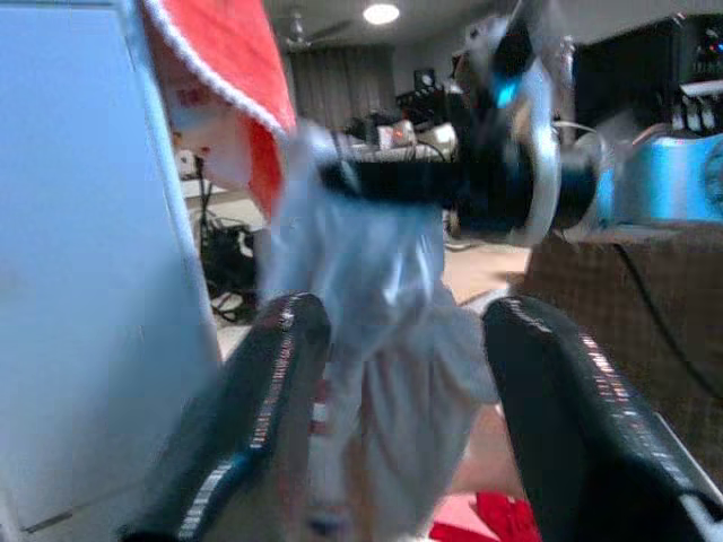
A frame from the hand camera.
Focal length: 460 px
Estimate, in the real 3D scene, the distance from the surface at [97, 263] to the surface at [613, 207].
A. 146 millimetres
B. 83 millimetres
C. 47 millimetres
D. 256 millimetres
D. 256 millimetres
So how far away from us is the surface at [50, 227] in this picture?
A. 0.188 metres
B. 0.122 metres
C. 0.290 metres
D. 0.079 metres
A. 0.188 metres
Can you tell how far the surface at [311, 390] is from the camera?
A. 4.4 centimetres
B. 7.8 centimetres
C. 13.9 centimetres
B. 7.8 centimetres
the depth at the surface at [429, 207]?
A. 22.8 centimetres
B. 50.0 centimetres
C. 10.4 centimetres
A. 22.8 centimetres
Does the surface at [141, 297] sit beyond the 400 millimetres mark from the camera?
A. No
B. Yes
A. No
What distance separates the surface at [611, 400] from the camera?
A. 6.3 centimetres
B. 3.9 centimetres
A. 6.3 centimetres
